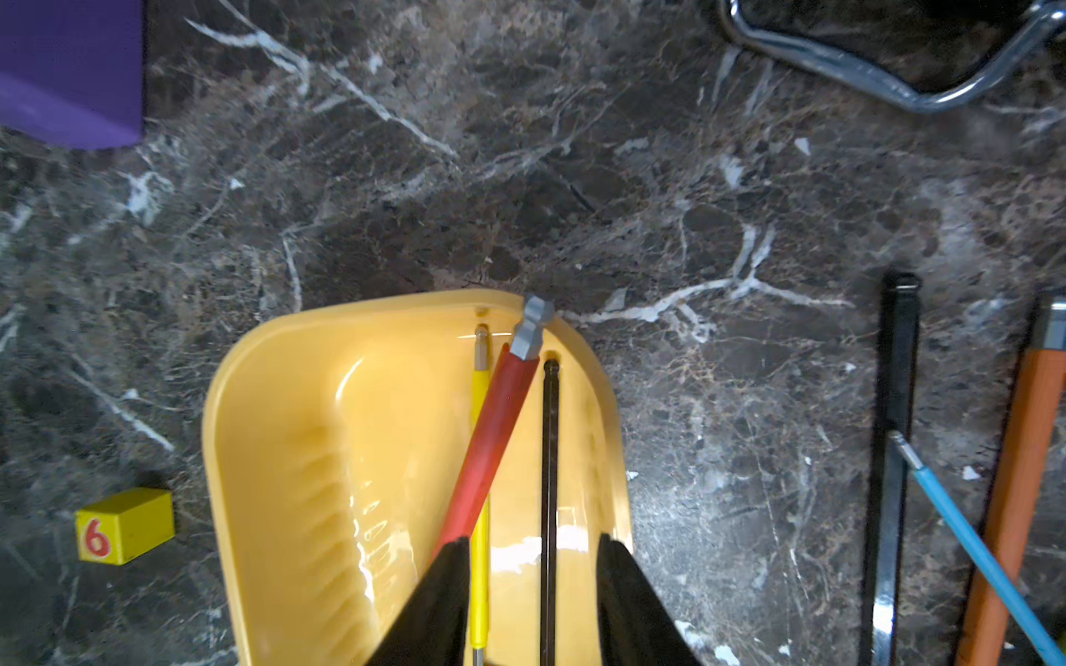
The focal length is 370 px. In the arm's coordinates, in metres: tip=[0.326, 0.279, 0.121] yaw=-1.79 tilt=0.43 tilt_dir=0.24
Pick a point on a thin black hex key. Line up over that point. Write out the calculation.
Thin black hex key: pixel (551, 450)
Spot straight below the gripper: (569, 426)
Offset right in the picture: about -0.009 m
Offset up in the picture: about -0.011 m
Picture right, in the arm's axes = (cos(yaw), sin(yaw)) = (cos(-1.79), sin(-1.79)) = (-0.217, -0.976)
Picture up, in the arm's axes = (-sin(yaw), cos(yaw)) = (0.976, -0.217)
Move = offset right * picture right + offset up * picture up = -0.009 * (-0.217, -0.976) + (-0.011) * (0.976, -0.217) = (-0.009, 0.011) m
Goal = tip + move = (0.326, 0.279) + (-0.009, 0.011) = (0.317, 0.290) m
Distance to move = sqrt((-0.009)^2 + 0.011^2) = 0.014 m
Lined up to begin with (within 0.02 m)? 0.014 < 0.02, so yes
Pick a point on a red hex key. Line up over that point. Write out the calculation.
Red hex key: pixel (489, 439)
Spot straight below the gripper: (569, 426)
Offset right in the picture: about -0.023 m
Offset up in the picture: about 0.012 m (as if seen from straight overhead; perspective puts the point's pixel below the landing spot)
Picture right, in the arm's axes = (cos(yaw), sin(yaw)) = (cos(-1.79), sin(-1.79)) = (-0.217, -0.976)
Picture up, in the arm's axes = (-sin(yaw), cos(yaw)) = (0.976, -0.217)
Move = offset right * picture right + offset up * picture up = -0.023 * (-0.217, -0.976) + 0.012 * (0.976, -0.217) = (0.017, 0.020) m
Goal = tip + move = (0.326, 0.279) + (0.017, 0.020) = (0.343, 0.299) m
Distance to move = sqrt(0.017^2 + 0.020^2) = 0.026 m
Lined up to begin with (within 0.02 m)? 0.026 >= 0.02, so no
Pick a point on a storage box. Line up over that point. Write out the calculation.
Storage box: pixel (276, 462)
Spot straight below the gripper: (569, 426)
Offset right in the picture: about -0.135 m
Offset up in the picture: about -0.012 m
Picture right, in the arm's axes = (cos(yaw), sin(yaw)) = (cos(-1.79), sin(-1.79)) = (-0.217, -0.976)
Picture up, in the arm's axes = (-sin(yaw), cos(yaw)) = (0.976, -0.217)
Move = offset right * picture right + offset up * picture up = -0.135 * (-0.217, -0.976) + (-0.012) * (0.976, -0.217) = (0.018, 0.134) m
Goal = tip + move = (0.326, 0.279) + (0.018, 0.134) = (0.344, 0.413) m
Distance to move = sqrt(0.018^2 + 0.134^2) = 0.135 m
Lined up to begin with (within 0.02 m)? 0.135 >= 0.02, so no
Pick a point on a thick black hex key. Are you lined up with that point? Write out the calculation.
Thick black hex key: pixel (898, 356)
Spot straight below the gripper: (569, 426)
Offset right in the picture: about 0.146 m
Offset up in the picture: about 0.038 m
Picture right, in the arm's axes = (cos(yaw), sin(yaw)) = (cos(-1.79), sin(-1.79)) = (-0.217, -0.976)
Picture up, in the arm's axes = (-sin(yaw), cos(yaw)) = (0.976, -0.217)
Move = offset right * picture right + offset up * picture up = 0.146 * (-0.217, -0.976) + 0.038 * (0.976, -0.217) = (0.005, -0.151) m
Goal = tip + move = (0.326, 0.279) + (0.005, -0.151) = (0.331, 0.128) m
Distance to move = sqrt(0.005^2 + (-0.151)^2) = 0.151 m
Lined up (within 0.02 m)? 0.151 >= 0.02, so no
